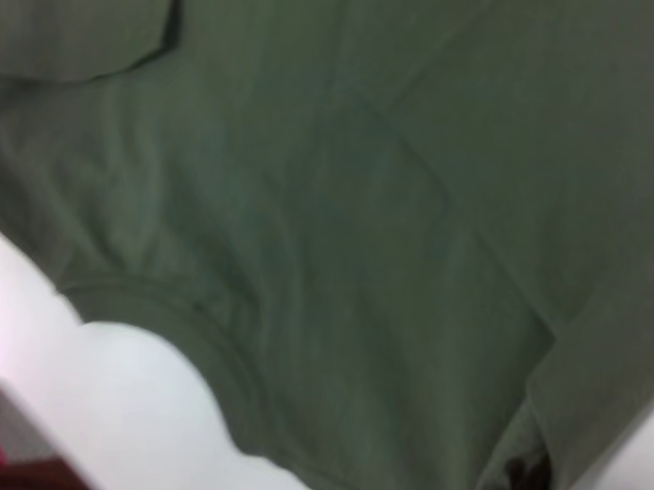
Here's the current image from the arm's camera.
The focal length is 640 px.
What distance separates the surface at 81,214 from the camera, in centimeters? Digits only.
38.2
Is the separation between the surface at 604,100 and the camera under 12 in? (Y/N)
Y.
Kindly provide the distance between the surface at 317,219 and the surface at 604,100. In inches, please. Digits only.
4.9
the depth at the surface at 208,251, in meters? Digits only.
0.316
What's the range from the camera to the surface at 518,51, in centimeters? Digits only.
23.3
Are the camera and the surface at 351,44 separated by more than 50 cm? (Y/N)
N.
